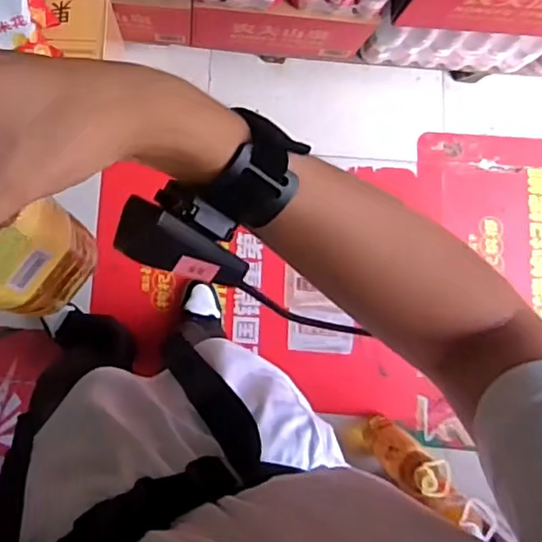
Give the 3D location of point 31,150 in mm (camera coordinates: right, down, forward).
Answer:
(-97, -48, 217)

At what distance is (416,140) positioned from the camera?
1.546m

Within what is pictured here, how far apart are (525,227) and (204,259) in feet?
4.696

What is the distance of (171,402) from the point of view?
504 millimetres

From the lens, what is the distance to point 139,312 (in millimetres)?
1448

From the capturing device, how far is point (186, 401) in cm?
50.5

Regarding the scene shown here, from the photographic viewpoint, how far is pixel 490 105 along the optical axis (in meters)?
1.542

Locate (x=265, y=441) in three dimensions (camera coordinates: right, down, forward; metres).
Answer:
(-0.010, 0.123, 0.482)

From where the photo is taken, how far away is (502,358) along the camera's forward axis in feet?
1.073

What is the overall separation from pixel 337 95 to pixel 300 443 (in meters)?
1.182

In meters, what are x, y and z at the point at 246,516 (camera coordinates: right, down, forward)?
(-0.020, 0.140, 0.386)

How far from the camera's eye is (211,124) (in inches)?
9.98

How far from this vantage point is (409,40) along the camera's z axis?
50.69 inches

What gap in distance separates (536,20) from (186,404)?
3.524ft

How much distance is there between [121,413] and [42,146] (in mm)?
320

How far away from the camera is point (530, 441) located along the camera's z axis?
0.287 m
